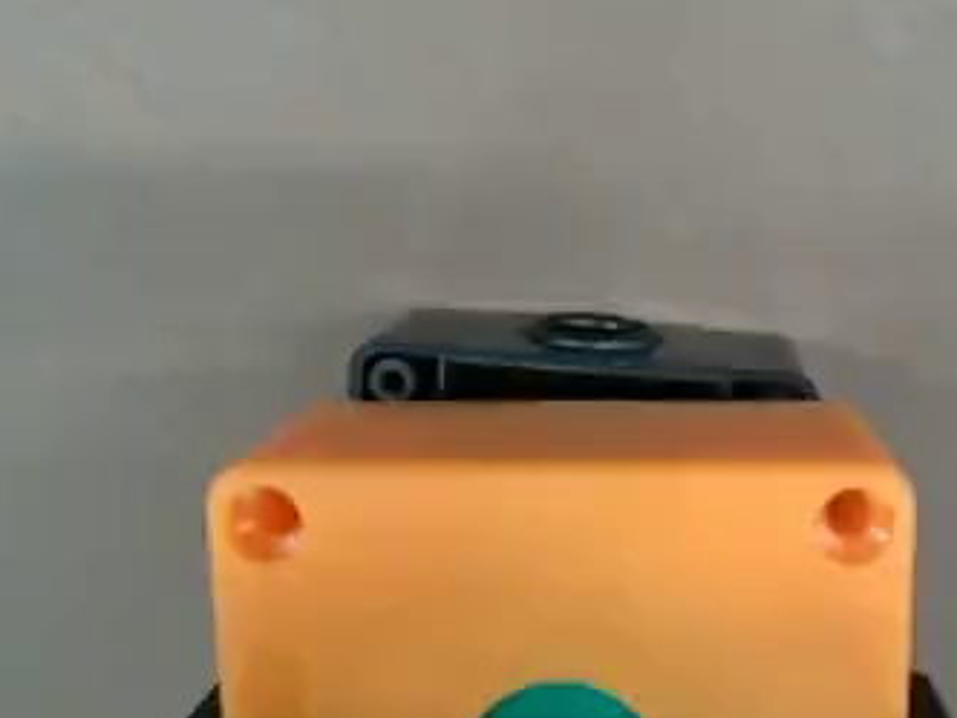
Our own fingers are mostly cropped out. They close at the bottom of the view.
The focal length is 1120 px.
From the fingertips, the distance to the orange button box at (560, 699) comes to 3cm.
